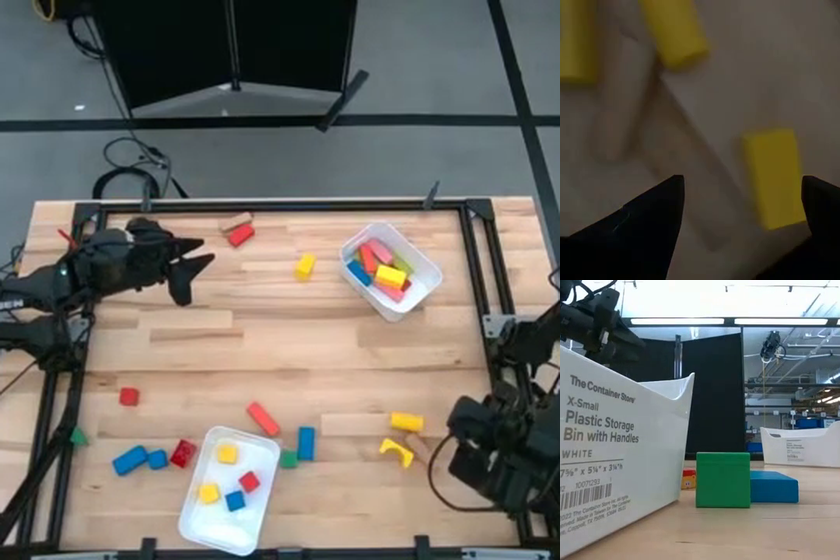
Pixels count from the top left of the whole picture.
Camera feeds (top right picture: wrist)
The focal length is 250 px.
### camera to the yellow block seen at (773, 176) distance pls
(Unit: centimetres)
14.9 centimetres

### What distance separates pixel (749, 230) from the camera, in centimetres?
18.7 centimetres

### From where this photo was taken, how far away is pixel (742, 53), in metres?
0.173 metres

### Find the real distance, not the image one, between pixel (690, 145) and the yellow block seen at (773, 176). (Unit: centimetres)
6.2 centimetres

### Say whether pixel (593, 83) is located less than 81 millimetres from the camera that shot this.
No

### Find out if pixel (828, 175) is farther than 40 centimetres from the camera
No

